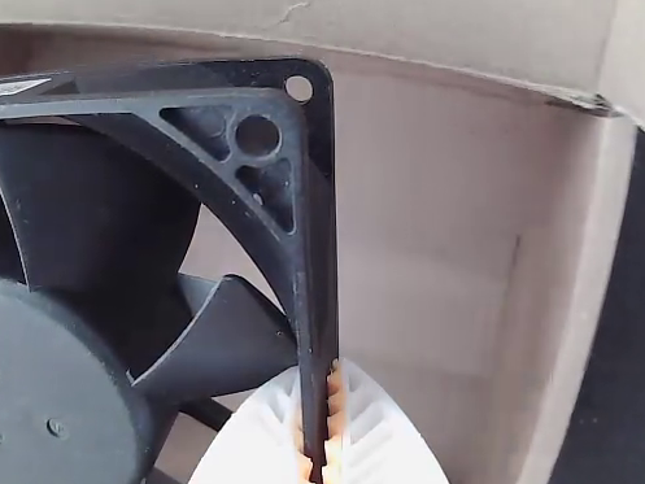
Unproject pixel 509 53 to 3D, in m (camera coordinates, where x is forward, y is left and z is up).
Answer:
(0.104, -0.029, 0.029)

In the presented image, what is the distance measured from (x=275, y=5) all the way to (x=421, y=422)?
0.148 metres

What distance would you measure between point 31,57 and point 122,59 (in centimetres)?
3.5

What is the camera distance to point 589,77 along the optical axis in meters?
0.103

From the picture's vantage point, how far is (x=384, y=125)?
0.656 ft

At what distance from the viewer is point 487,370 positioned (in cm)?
20.8

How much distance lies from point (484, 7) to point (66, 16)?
7.4cm

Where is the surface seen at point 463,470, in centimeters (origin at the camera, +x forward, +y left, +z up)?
(21.4, -4.5, -7.3)

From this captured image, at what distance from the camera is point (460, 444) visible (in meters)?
0.214

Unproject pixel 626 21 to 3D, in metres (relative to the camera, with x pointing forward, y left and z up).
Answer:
(0.095, -0.047, 0.034)

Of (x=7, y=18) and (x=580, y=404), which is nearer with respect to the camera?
(x=7, y=18)

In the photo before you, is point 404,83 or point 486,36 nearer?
point 486,36

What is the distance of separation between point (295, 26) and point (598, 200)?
2.21 inches

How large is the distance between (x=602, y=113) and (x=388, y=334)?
0.396ft

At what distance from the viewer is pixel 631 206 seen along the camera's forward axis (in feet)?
0.630

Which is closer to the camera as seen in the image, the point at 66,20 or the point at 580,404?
the point at 66,20

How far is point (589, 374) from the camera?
20.4 centimetres

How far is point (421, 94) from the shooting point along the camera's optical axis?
196 millimetres

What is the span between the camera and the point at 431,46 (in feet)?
0.349

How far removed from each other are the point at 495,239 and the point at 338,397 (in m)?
0.092

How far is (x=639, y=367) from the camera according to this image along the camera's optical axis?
200mm
